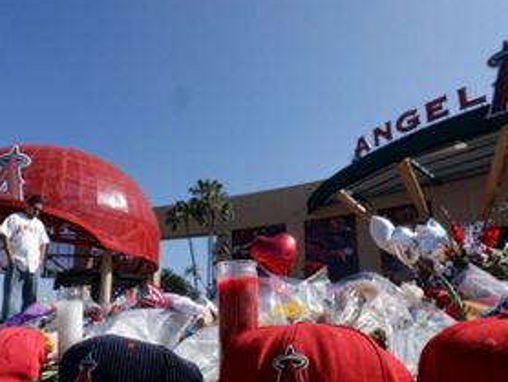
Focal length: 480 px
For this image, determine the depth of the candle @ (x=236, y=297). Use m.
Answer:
Roughly 0.664 m from the viewpoint.
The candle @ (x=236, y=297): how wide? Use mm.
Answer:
Roughly 54 mm.
